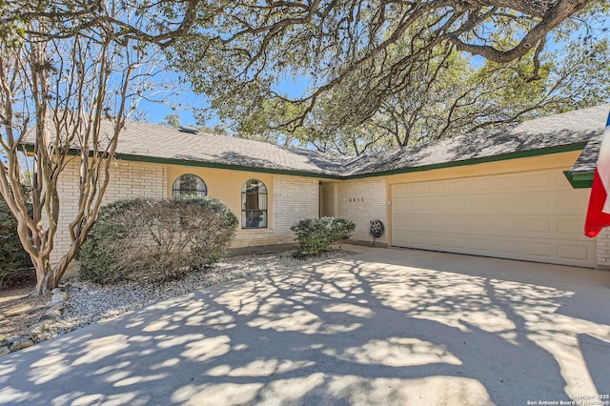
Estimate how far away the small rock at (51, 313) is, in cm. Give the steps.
Edge pixels: (41, 315), (61, 314)
Actual span ≈ 27.7 cm
Span in the image = √((61 - 41)² + (315 - 314)²) = 20 px
Focal length ≈ 290 px
Distance = focal length · actual span / span in the image = 290 · 27.7 / 20 = 401.6 cm
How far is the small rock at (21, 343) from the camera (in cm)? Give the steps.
Edge pixels: (9, 348), (33, 340)
Actual span ≈ 29.5 cm
Span in the image = √((33 - 9)² + (348 - 340)²) = 25 px
Distance = focal length · actual span / span in the image = 290 · 29.5 / 25 = 342.2 cm
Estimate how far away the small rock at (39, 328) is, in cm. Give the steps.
Edge pixels: (24, 333), (55, 321)
Actual span ≈ 42.2 cm
Span in the image = √((55 - 24)² + (333 - 321)²) = 33 px
Distance = focal length · actual span / span in the image = 290 · 42.2 / 33 = 370.8 cm
